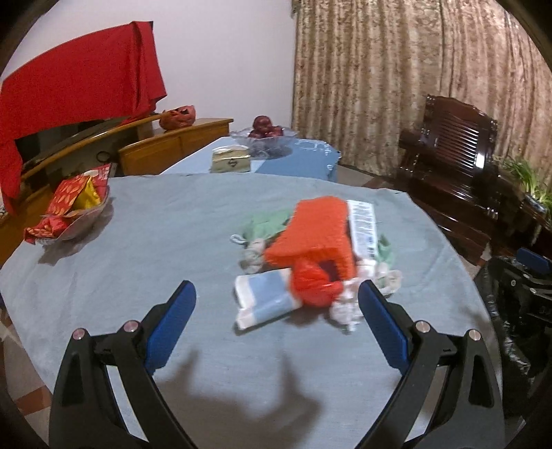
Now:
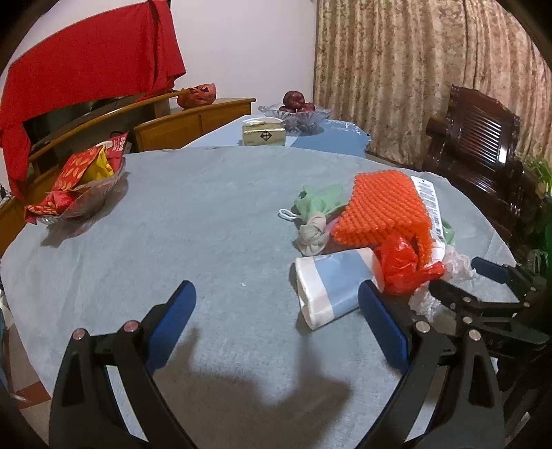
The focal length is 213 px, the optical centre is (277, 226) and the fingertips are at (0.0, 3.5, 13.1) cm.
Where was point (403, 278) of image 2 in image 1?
[313, 294]
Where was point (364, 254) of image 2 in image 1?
[284, 274]
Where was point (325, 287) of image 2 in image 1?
[255, 300]
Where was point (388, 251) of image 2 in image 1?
[295, 273]
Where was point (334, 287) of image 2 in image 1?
[261, 300]
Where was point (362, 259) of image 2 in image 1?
[281, 277]
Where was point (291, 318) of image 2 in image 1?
[231, 322]
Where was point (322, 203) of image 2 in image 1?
[263, 230]
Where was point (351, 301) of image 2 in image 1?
[270, 310]
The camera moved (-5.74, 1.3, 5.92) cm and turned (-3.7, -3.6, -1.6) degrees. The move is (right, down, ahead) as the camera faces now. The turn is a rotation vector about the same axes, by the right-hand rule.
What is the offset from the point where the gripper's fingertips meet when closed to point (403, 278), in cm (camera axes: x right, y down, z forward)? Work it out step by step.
Same point in image 1: (313, 294)
Lens distortion: too large to triangulate
Estimated depth ~ 14.5 cm
Right of the camera ~ 10.1 cm
Down from the camera ~ 4.2 cm
Offset = (right, down, depth) - fingertips = (10.1, 4.2, 14.5) - (0.0, 3.5, 13.1) = (10.1, 0.7, 1.4) cm
Between the fingers? no
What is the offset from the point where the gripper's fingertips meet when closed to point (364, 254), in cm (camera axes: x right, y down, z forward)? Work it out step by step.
Same point in image 1: (284, 274)
Lens distortion: too large to triangulate
Estimated depth ~ 18.1 cm
Right of the camera ~ 7.9 cm
Down from the camera ~ 2.5 cm
Offset = (right, down, depth) - fingertips = (7.9, 2.5, 18.1) - (0.0, 3.5, 13.1) = (7.9, -1.0, 5.0) cm
Between the fingers? no
